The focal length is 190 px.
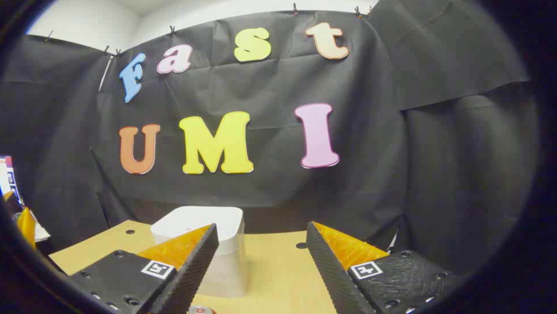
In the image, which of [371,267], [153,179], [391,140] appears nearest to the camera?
[371,267]

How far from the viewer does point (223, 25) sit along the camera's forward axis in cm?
76.9

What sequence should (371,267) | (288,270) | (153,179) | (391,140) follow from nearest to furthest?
(371,267) < (288,270) < (391,140) < (153,179)

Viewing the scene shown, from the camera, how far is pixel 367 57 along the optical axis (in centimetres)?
69.2

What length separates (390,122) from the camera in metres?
0.708

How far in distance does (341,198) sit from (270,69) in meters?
0.761

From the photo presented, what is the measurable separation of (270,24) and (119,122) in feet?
3.646

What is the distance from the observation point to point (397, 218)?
2.386 ft

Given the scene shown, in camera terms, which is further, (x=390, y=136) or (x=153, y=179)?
(x=153, y=179)

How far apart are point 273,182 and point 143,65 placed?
1124 mm

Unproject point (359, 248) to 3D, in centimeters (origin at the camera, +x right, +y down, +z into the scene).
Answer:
(5.4, 7.0, 9.9)

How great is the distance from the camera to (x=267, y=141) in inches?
31.31

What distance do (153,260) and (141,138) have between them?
1007 millimetres

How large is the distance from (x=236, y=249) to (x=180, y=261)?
0.304 metres

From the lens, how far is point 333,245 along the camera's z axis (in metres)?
0.110

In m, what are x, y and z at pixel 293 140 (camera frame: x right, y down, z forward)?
(0.063, -0.079, 0.777)

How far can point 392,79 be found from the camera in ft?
2.247

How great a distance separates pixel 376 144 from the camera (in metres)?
0.740

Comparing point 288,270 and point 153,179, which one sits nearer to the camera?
point 288,270

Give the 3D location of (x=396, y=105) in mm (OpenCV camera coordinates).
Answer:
(555, -258, 694)

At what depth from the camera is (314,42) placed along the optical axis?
0.737 m

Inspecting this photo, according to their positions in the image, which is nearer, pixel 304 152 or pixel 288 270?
pixel 288 270

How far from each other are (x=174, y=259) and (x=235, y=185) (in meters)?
0.739
